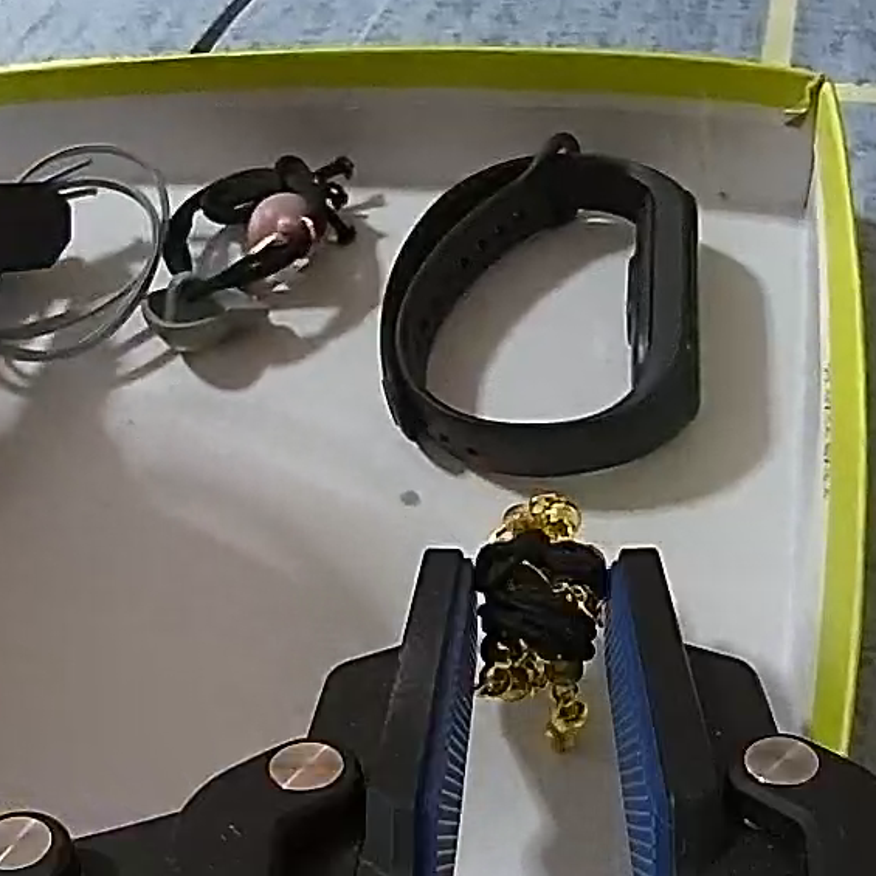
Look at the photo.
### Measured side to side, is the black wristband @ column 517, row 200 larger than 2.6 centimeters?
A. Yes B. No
A.

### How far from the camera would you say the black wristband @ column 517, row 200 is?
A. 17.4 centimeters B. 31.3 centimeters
A.

